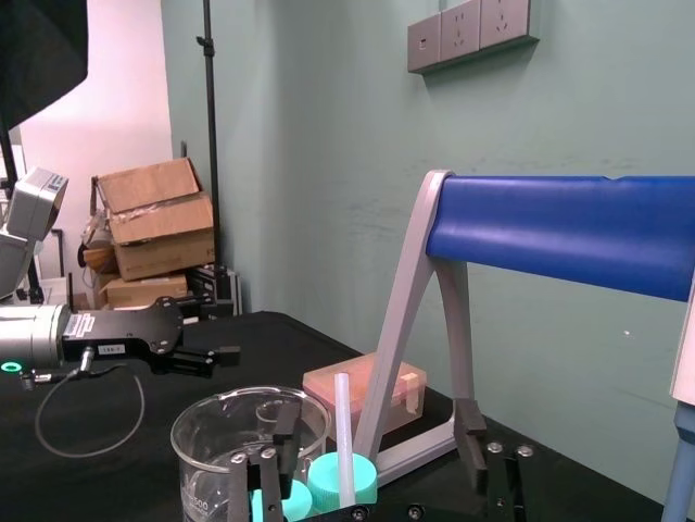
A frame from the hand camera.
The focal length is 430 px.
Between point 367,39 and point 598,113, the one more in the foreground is point 598,113.
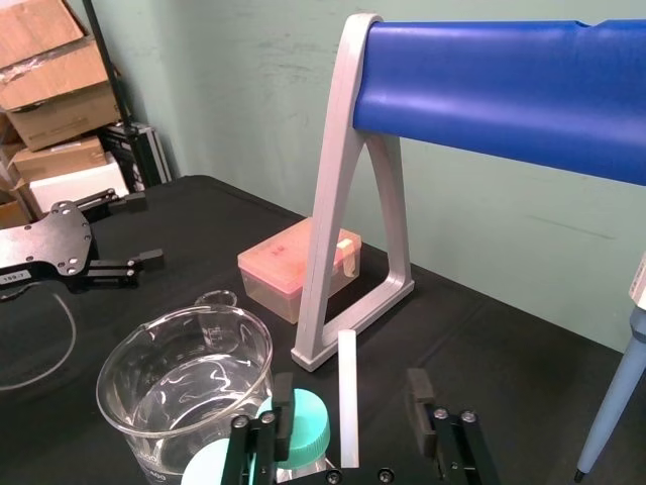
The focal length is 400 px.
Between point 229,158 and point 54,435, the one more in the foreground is point 54,435.
